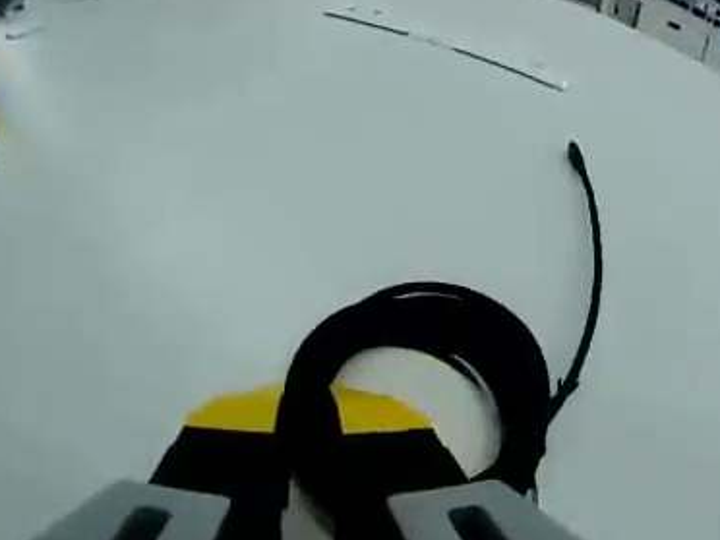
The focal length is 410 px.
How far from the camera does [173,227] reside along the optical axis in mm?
184

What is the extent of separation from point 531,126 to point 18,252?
1.121 feet

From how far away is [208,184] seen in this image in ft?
0.67

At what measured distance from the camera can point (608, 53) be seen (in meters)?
0.44

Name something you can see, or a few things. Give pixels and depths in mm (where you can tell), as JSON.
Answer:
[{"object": "coiled black Type-C cable", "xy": [486, 328]}, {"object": "strip", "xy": [446, 45], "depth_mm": 368}]

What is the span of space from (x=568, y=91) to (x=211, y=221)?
334 millimetres

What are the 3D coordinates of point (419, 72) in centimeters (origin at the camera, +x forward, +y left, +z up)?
(31.6, -5.4, 16.5)

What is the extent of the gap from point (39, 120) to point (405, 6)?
46.7 centimetres

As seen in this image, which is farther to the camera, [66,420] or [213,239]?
[213,239]

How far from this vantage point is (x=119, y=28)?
41.9 cm

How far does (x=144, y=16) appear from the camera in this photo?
1.471 feet

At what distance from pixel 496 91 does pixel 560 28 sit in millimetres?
342

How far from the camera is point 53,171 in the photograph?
207mm

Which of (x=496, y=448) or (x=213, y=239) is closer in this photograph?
(x=496, y=448)

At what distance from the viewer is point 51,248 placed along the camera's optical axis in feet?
0.55

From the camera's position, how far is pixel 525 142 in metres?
0.25

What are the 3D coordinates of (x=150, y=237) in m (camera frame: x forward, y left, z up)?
(0.178, 0.101, 0.014)

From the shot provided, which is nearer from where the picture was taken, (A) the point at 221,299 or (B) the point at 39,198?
(A) the point at 221,299
